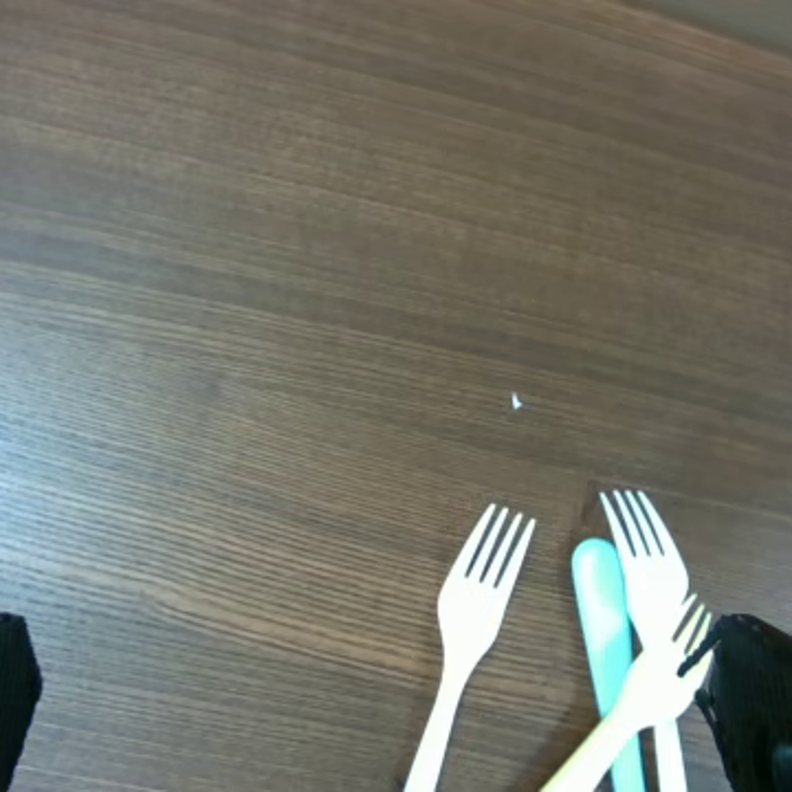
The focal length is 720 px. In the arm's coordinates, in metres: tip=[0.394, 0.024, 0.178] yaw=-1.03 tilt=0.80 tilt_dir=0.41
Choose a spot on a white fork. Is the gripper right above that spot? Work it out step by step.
White fork: pixel (480, 579)
Going straight down, the gripper lands at: (305, 646)
Gap right in the image ≈ 0.070 m
Gap up in the image ≈ 0.027 m
Image right, in the arm's axes = (cos(yaw), sin(yaw)) = (cos(-1.03), sin(-1.03)) = (0.515, -0.857)
Image up, in the arm's axes = (-sin(yaw), cos(yaw)) = (0.857, 0.515)
Move = gap right × image right + gap up × image up = 0.070 × (0.515, -0.857) + 0.027 × (0.857, 0.515) = (0.059, -0.046) m
Goal = tip + move = (0.394, 0.024) + (0.059, -0.046) = (0.453, -0.022) m
Length of the move = √(0.059² + (-0.046)²) = 0.075 m
Lined up (within 0.02 m)? 0.075 ≥ 0.02, so no
